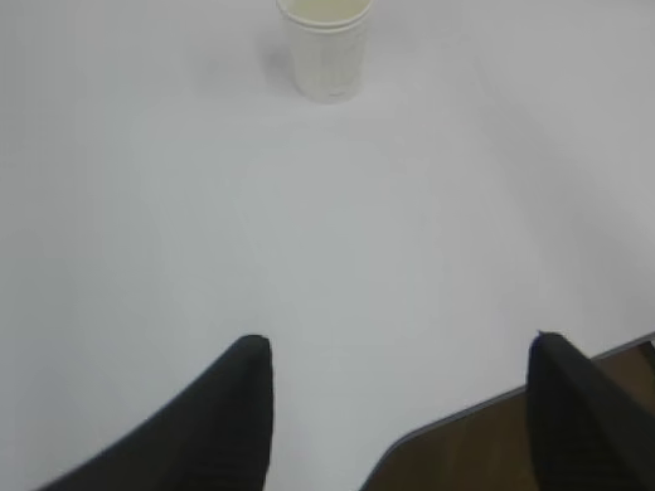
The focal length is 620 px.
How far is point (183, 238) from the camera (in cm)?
42.3
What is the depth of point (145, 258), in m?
0.413
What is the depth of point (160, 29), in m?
0.539
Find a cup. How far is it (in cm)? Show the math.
Pixel: (324, 28)
Edge pixels: (285, 31), (365, 31)
Span in pixels = 365 − 285 = 80 px
Actual span ≈ 5.8 cm
Distance = focal length × actual span / span in pixels = 620 × 5.8 / 80 = 45.0 cm
